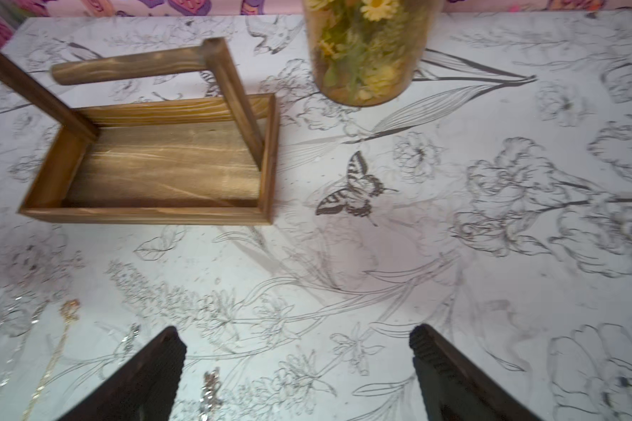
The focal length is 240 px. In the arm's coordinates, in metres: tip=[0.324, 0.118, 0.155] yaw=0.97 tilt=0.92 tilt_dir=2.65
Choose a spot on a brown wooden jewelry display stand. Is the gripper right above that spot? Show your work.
Brown wooden jewelry display stand: at (167, 162)
Spot straight below the gripper: (319, 333)
Gap right in the picture ≈ -0.197 m
Gap up in the picture ≈ 0.191 m
Picture right, in the arm's axes = (cos(yaw), sin(yaw)) = (cos(0.97), sin(0.97)) = (0.565, 0.825)
Picture up, in the arm's axes = (-sin(yaw), cos(yaw)) = (-0.825, 0.565)
Move = gap right × picture right + gap up × picture up = -0.197 × (0.565, 0.825) + 0.191 × (-0.825, 0.565) = (-0.269, -0.055) m
New position = tip + move = (0.324, 0.118) + (-0.269, -0.055) = (0.055, 0.063) m
Distance to move = √((-0.269)² + (-0.055)²) = 0.275 m
Lined up (within 0.02 m)? 0.275 ≥ 0.02, so no
